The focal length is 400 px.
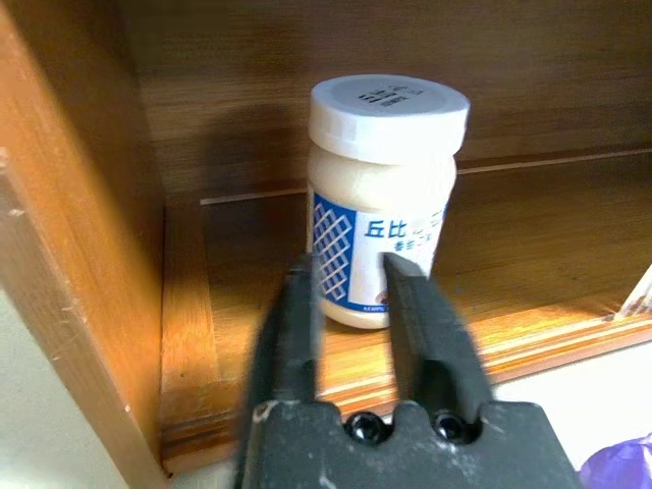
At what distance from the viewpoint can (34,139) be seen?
0.07m

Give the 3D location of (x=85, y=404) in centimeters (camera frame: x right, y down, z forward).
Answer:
(-5.8, 3.8, 9.5)

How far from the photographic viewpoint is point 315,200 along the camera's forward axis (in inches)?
6.32

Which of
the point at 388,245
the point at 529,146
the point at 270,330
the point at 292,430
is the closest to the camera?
the point at 292,430

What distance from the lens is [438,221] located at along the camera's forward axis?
16.0 centimetres

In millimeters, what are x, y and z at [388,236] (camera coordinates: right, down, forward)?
(23, -4, 151)

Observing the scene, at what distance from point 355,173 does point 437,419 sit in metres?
0.10

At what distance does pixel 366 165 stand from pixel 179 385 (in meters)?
0.12

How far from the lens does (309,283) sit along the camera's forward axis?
9.5 centimetres

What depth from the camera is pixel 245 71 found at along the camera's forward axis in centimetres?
25.4

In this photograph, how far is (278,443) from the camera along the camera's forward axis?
0.187ft

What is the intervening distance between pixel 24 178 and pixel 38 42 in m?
0.03

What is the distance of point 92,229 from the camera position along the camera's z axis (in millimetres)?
102

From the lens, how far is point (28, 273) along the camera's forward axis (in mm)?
75

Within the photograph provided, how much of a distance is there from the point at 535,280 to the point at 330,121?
0.17 metres

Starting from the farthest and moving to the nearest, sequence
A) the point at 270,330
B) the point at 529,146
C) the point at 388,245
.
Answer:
the point at 529,146, the point at 388,245, the point at 270,330

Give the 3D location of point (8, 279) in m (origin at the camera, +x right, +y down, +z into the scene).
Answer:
(-0.059, 0.006, 0.074)

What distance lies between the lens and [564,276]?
24.2 cm

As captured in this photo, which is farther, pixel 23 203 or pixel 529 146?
pixel 529 146

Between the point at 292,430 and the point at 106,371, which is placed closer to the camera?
the point at 292,430

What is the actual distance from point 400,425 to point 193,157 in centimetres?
25.6

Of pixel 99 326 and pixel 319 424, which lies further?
pixel 99 326

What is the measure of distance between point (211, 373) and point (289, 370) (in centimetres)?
11.1
